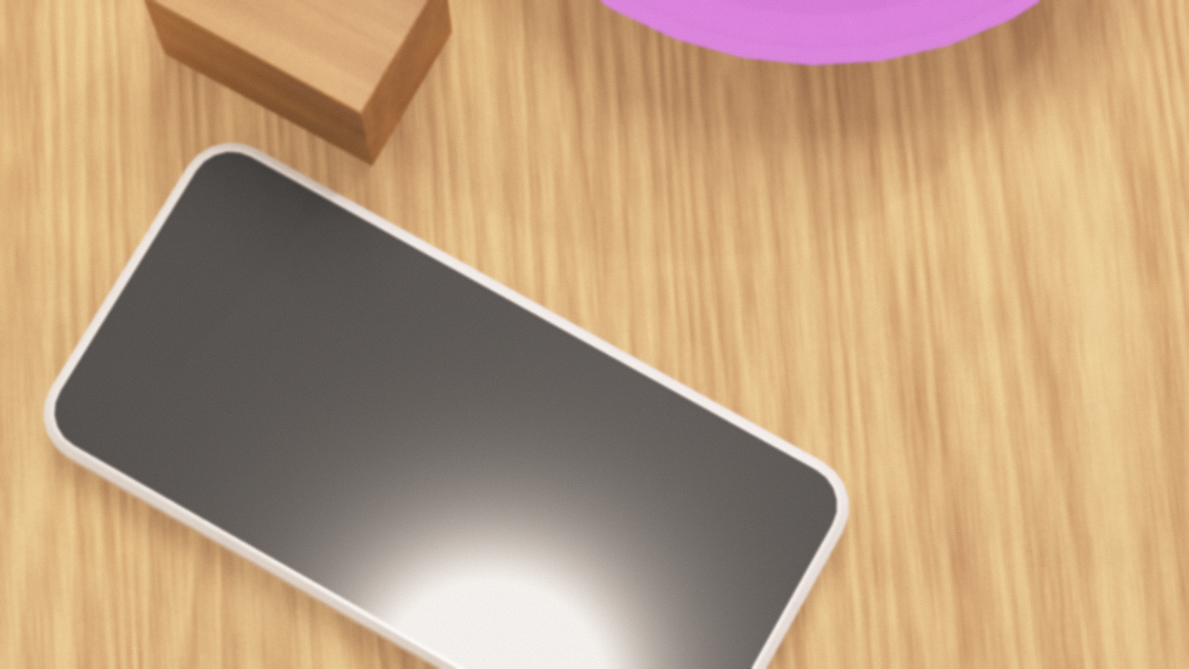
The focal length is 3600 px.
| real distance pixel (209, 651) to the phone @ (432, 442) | 0.058 m. |
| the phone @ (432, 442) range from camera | 0.679 m. |
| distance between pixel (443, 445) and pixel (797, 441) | 0.068 m. |
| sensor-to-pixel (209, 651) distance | 0.678 m. |
